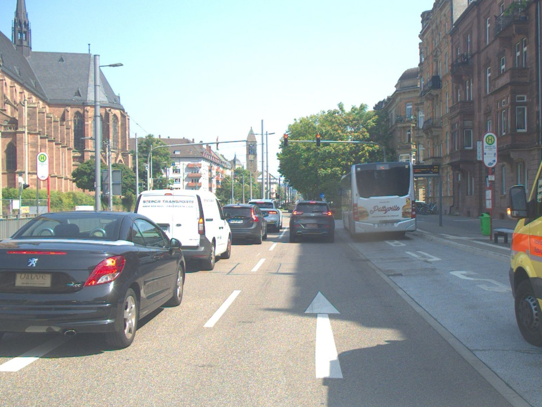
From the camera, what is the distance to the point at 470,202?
1756 inches

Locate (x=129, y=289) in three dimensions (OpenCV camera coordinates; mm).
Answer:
(-1450, 845, 5909)

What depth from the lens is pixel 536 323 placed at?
5.93 meters

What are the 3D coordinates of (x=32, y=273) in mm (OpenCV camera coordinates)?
(-2390, 671, 5811)

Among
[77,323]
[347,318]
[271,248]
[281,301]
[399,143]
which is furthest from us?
[399,143]

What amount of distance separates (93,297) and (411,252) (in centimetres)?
1282

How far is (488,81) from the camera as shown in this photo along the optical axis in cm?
4140

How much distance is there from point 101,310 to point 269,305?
11.1ft

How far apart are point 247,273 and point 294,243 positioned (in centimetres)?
933

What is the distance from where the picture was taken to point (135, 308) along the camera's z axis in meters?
6.32

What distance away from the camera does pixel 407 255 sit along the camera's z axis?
52.5ft

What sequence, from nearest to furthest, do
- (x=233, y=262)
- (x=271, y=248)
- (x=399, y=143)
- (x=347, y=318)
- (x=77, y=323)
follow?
(x=77, y=323) → (x=347, y=318) → (x=233, y=262) → (x=271, y=248) → (x=399, y=143)

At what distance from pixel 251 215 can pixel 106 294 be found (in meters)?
15.3

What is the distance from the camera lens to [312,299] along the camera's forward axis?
9.08m

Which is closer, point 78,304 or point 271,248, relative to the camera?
point 78,304

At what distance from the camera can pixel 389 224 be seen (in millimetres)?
22321

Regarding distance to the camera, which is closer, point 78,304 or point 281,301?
point 78,304

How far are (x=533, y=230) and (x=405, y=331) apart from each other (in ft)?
6.34

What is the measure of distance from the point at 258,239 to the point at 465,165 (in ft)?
89.2

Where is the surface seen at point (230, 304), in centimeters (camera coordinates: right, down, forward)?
(-63, 148, 875)

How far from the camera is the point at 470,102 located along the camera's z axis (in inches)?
1701

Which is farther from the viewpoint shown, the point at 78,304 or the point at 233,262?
the point at 233,262

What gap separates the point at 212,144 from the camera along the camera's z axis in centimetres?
4003
